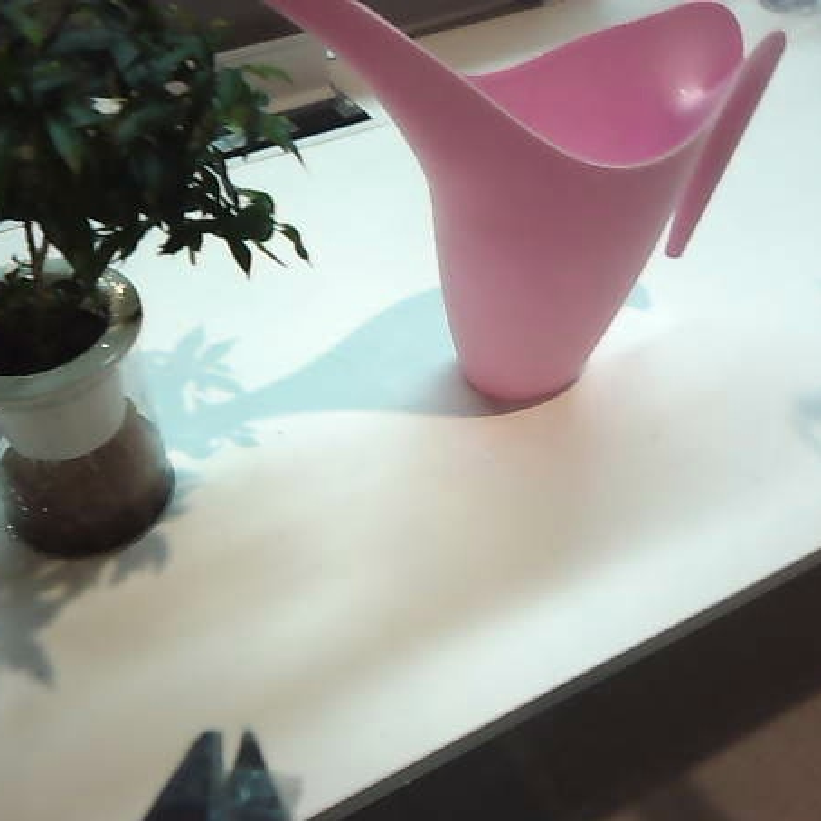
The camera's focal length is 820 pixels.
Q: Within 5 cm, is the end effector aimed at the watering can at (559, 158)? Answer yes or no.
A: no
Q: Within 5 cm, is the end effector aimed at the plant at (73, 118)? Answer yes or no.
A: no
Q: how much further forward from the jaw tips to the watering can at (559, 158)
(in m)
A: The watering can at (559, 158): 0.333 m.
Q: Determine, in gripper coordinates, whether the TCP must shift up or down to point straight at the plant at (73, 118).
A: Go up.
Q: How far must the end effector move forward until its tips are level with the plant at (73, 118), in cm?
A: 28.3 cm along the approach axis.
